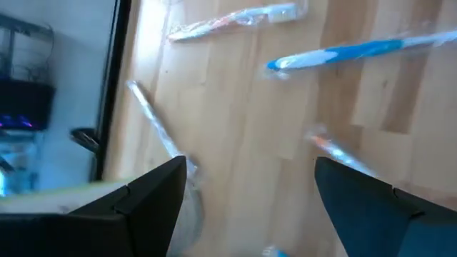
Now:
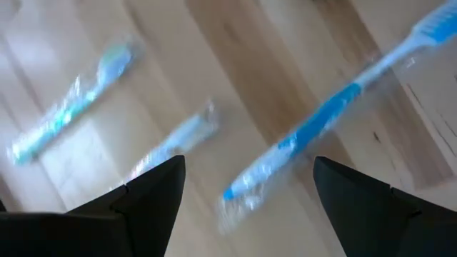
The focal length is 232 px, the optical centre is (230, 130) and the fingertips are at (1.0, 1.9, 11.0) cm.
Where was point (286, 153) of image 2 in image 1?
[325, 58]
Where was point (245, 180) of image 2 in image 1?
[287, 61]
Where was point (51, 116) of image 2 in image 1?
out of view
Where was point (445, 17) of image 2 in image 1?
out of view
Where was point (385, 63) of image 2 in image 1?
[432, 37]
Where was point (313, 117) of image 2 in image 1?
[359, 44]
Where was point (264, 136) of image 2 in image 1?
[321, 40]
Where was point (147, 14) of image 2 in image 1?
out of view
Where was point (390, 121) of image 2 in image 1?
[401, 76]
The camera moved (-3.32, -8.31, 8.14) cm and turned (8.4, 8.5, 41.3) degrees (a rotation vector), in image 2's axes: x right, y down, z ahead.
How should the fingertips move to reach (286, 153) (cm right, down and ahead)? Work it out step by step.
Match in image 1: (325, 58)
Lens distortion: small
Without the rotation = (325, 58) rotated by (-8.4, -8.5, -41.3) degrees = (233, 63)
Shift in y = 63 - 153 = -90 px
Pixels from centre = 63 - 130 = -67 px
Depth = (focal length * move down - pixels from centre * move ahead) / shift = (232 * (-8.31) - (-67) * 8.14) / (-90) = (-1927.92 - (-545.38)) / (-90) = -1382.54 / (-90) = 15.4 cm
Right of the camera = (x - centre x) * depth / focal length = (286 - 230) * 15.4 / 232 = 3.7 cm
Down from the camera = (y - centre y) * depth / focal length = (153 - 130) * 15.4 / 232 = 1.5 cm
From the fingertips = (right, down, depth) - fingertips = (3.7, 1.5, 15.4) - (1.0, 1.9, 11.0) = (2.7, -0.4, 4.4) cm
If I closed now, would that point be between the fingertips? no
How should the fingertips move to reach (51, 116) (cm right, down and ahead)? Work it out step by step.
Match in image 1: out of view, so can't triangulate
Depth: about 20.7 cm
Right of the camera = (x - centre x) * depth / focal length = (51 - 230) * 20.7 / 232 = -16.0 cm
Down from the camera = (y - centre y) * depth / focal length = (116 - 130) * 20.7 / 232 = -1.2 cm
From the fingertips = (right, down, depth) - fingertips = (-16.0, -1.2, 20.7) - (1.0, 1.9, 11.0) = (-17.0, -3.1, 9.7) cm
If I closed now, would that point be between the fingertips? no
